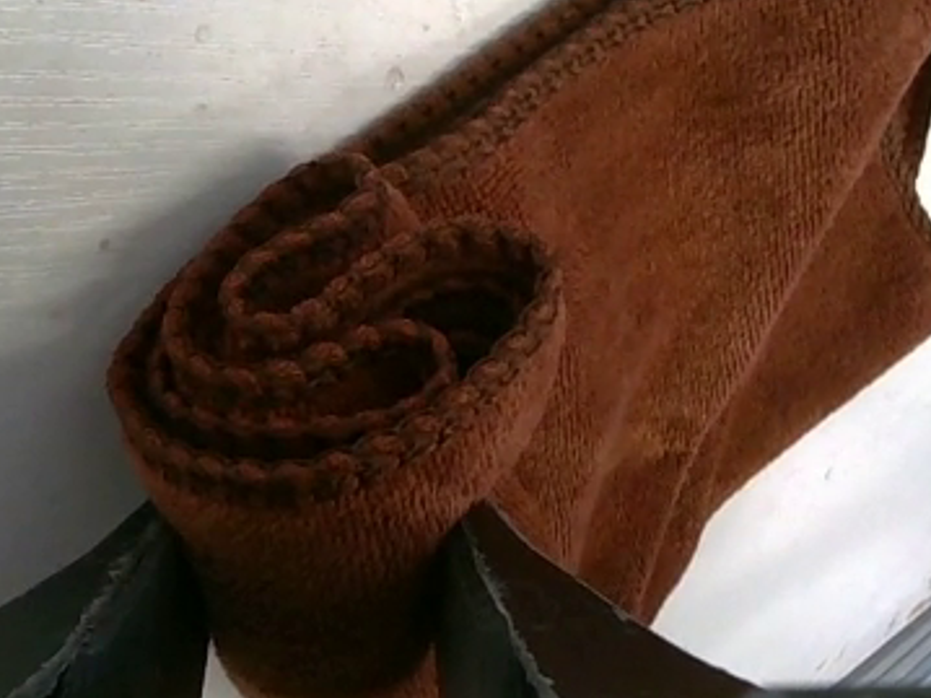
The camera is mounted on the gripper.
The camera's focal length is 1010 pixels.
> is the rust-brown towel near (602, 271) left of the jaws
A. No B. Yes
A
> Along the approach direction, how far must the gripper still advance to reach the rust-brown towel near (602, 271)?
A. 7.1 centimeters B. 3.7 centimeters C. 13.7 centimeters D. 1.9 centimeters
B
